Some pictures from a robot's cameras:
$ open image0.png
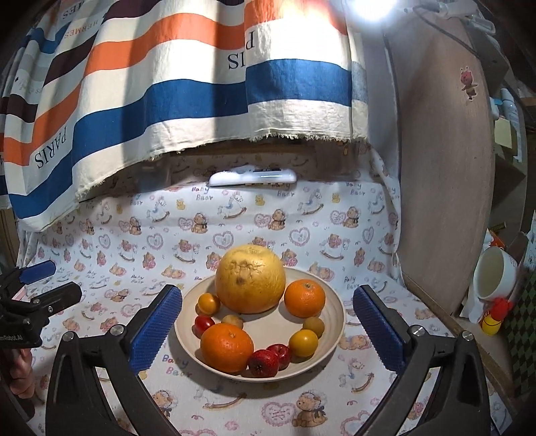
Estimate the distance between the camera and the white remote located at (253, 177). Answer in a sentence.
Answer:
The z-distance from the camera to the white remote located at (253, 177) is 12.2 in.
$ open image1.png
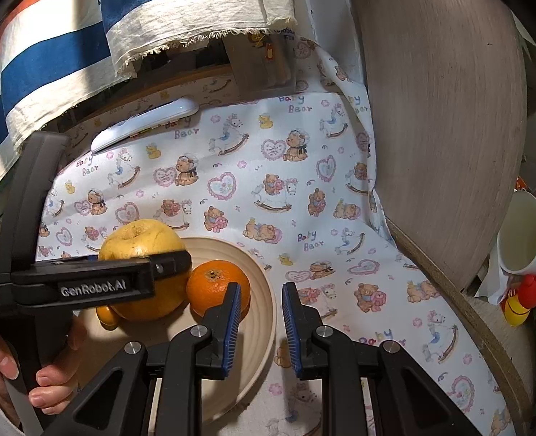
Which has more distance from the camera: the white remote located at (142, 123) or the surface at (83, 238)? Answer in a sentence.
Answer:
Ranking the surface at (83, 238) and the white remote located at (142, 123) by depth, the farther comes out as the surface at (83, 238).
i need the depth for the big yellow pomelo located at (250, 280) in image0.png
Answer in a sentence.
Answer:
The big yellow pomelo located at (250, 280) in image0.png sits 8.3 in from the camera.
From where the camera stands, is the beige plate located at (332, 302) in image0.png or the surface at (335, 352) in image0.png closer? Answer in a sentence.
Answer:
Between the beige plate located at (332, 302) in image0.png and the surface at (335, 352) in image0.png, the one that comes first in depth is the surface at (335, 352) in image0.png.
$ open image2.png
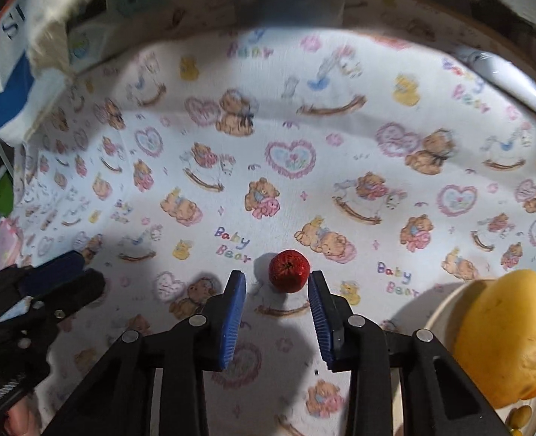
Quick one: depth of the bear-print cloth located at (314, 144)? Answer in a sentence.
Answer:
The camera sees the bear-print cloth located at (314, 144) at a depth of 5.6 in.
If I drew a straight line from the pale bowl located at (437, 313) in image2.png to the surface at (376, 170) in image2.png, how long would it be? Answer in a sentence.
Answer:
In the real scene, the pale bowl located at (437, 313) in image2.png and the surface at (376, 170) in image2.png are separated by 4.0 in, point to point.
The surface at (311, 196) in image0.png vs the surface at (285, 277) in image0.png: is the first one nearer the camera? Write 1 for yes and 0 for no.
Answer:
0
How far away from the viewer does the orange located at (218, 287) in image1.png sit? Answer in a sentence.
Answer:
The orange located at (218, 287) in image1.png has a depth from the camera of 5.8 in.
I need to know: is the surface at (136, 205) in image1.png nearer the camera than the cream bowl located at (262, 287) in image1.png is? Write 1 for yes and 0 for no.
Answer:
0
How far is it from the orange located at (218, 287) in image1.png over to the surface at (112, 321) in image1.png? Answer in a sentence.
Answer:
Measured point to point, the orange located at (218, 287) in image1.png and the surface at (112, 321) in image1.png are 4.6 in apart.
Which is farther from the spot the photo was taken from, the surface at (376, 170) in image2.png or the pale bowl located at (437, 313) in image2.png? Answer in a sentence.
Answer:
Of the two, the surface at (376, 170) in image2.png and the pale bowl located at (437, 313) in image2.png, the farther is the surface at (376, 170) in image2.png.
